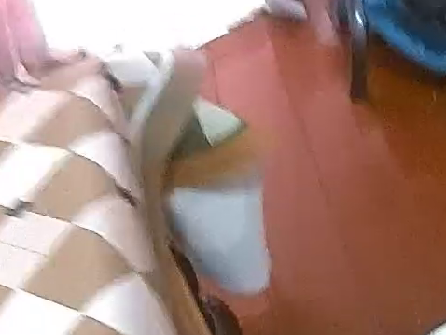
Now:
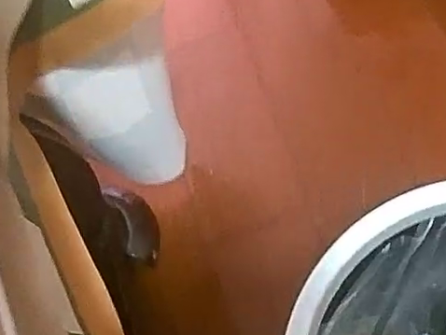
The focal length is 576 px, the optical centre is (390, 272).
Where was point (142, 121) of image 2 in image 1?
[240, 241]
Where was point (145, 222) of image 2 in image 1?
[230, 327]
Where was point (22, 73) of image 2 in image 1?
[158, 189]
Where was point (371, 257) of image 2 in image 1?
out of view
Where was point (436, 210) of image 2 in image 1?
out of view
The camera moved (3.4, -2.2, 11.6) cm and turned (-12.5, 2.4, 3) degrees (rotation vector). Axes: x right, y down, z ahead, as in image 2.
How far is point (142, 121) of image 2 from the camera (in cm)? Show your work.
Match in image 1: (240, 241)
Lens distortion: too large to triangulate
Depth by eye ≈ 50.5 cm
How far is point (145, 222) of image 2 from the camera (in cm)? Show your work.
Match in image 1: (230, 327)
Lens distortion: too large to triangulate
Depth by eye ≈ 59.2 cm
